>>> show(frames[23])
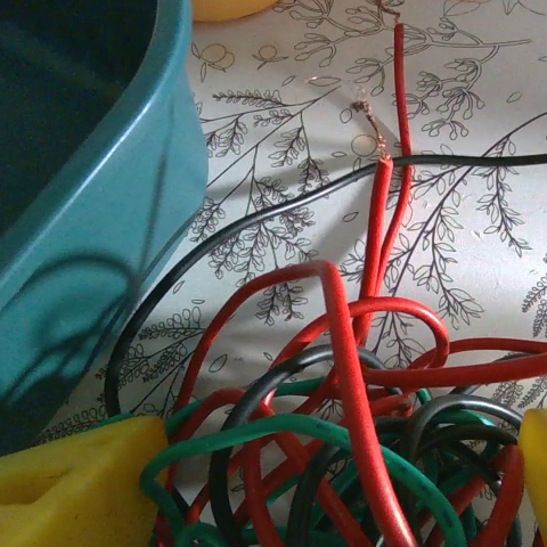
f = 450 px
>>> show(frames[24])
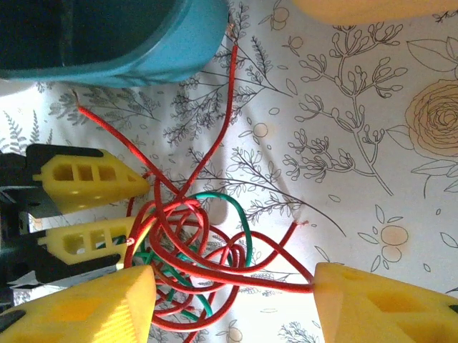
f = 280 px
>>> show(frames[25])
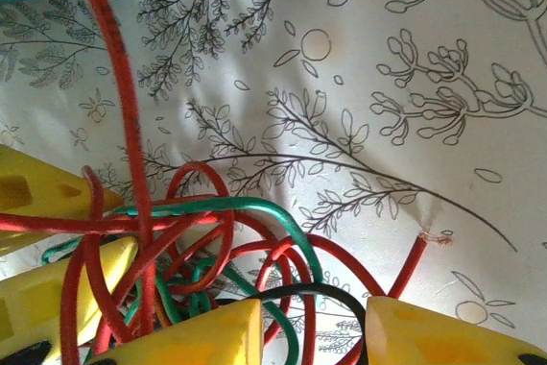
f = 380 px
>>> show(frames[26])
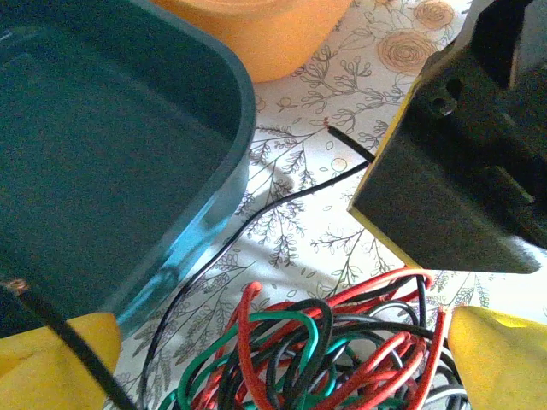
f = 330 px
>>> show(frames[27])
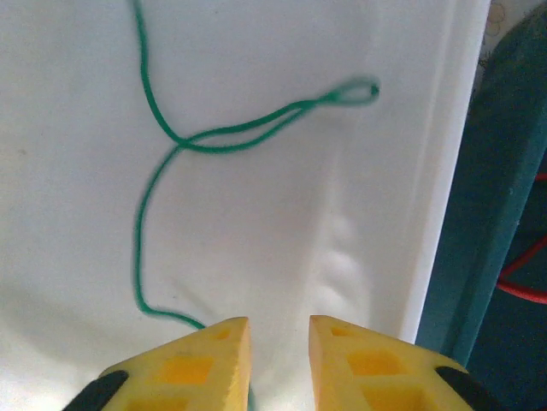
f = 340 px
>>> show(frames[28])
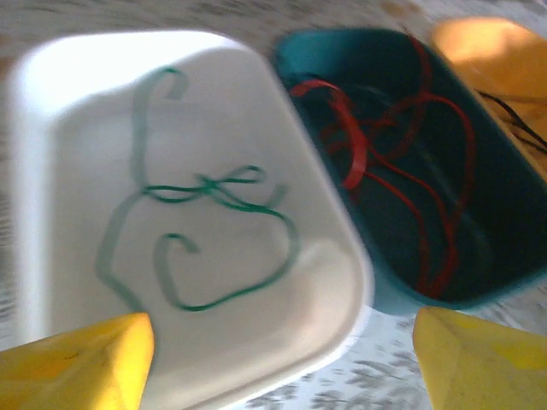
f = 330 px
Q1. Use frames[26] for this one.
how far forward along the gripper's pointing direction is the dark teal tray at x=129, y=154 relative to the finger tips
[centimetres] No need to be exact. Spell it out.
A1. twelve centimetres

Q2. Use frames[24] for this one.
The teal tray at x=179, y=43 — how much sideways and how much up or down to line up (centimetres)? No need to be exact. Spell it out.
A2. left by three centimetres, up by seven centimetres

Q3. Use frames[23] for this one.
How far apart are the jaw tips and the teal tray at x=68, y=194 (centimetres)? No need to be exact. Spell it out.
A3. seven centimetres

